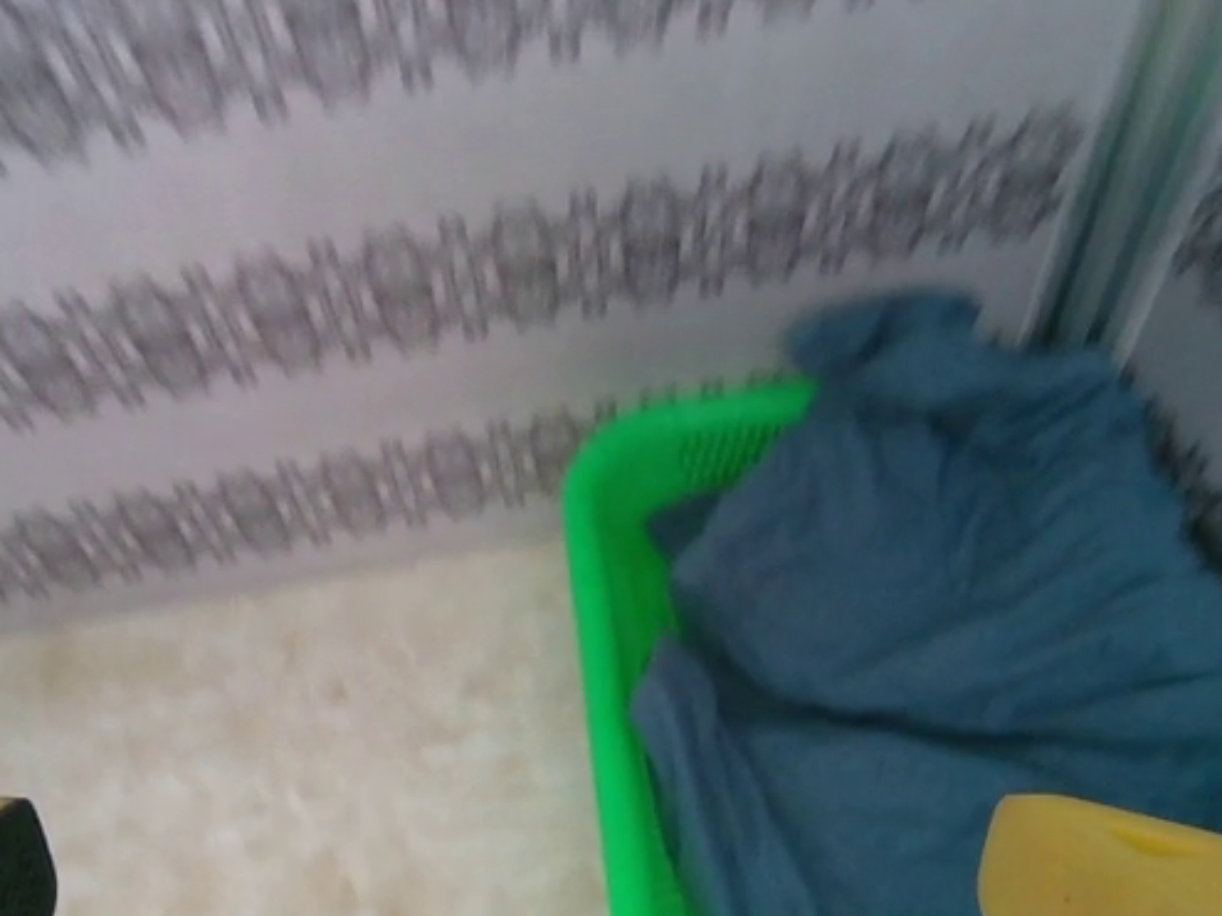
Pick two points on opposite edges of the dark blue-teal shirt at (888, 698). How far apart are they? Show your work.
Real span ≈ 26.1 cm
Edge pixels: (668, 818), (1189, 536)
Apparent span = √((1189 − 668)² + (818 − 536)²) = 592 px
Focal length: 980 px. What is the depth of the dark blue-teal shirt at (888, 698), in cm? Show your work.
Distance from the camera = focal length × real span / apparent span = 980 × 26.1 / 592 = 43.2 cm
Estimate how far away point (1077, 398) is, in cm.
47.7
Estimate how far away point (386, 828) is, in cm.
50.2
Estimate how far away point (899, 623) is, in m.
0.476
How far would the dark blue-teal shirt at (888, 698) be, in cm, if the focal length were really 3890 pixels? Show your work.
Distance from the camera = focal length × real span / apparent span = 3890 × 26.1 / 592 = 171.5 cm
